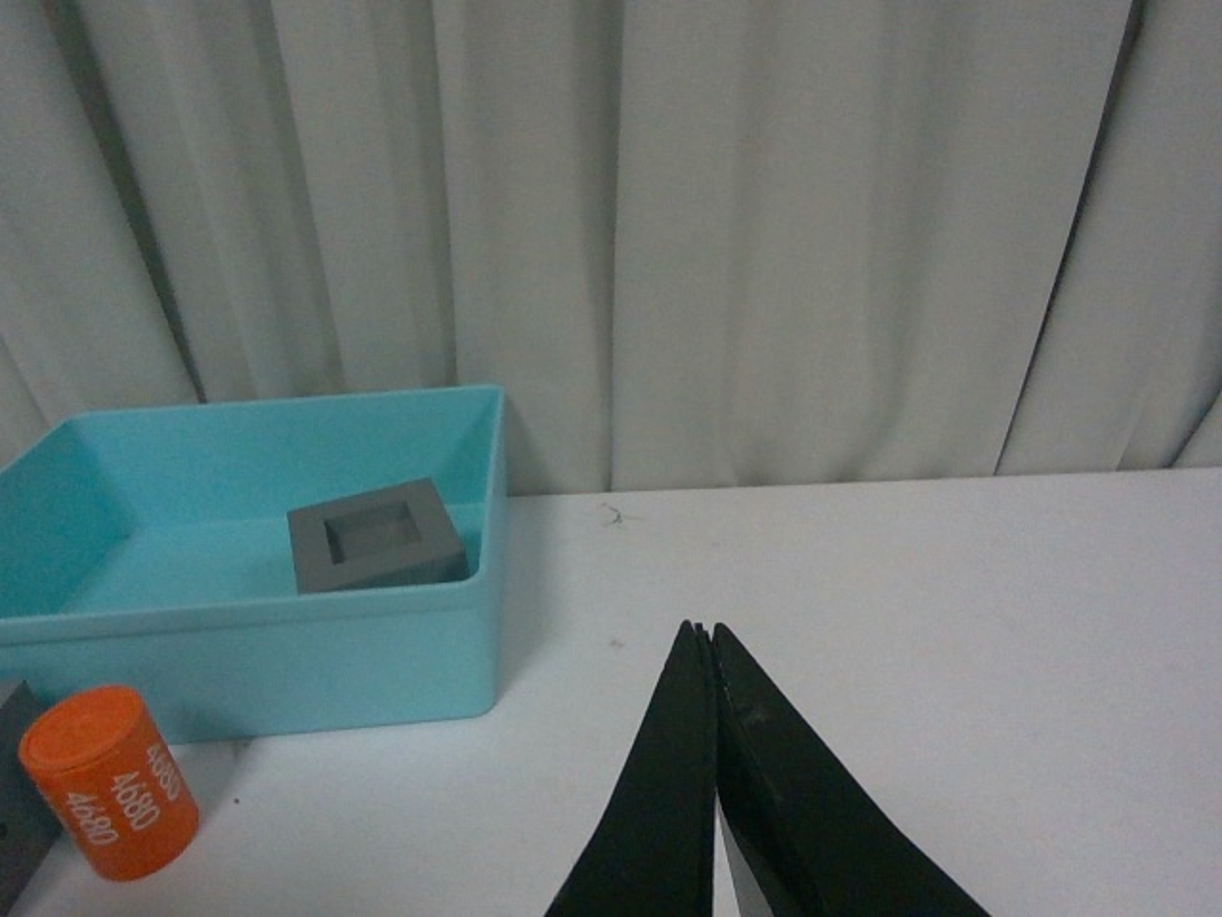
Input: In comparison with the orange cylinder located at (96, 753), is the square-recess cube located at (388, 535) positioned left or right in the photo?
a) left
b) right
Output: b)
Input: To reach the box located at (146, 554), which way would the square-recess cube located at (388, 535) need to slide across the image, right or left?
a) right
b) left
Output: b)
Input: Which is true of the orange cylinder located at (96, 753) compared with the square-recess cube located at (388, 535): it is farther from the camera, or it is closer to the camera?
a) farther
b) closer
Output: b)
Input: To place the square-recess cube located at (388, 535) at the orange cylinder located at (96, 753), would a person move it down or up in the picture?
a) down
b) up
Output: a)
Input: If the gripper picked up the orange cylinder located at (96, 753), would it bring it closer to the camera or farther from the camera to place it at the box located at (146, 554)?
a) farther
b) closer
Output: a)
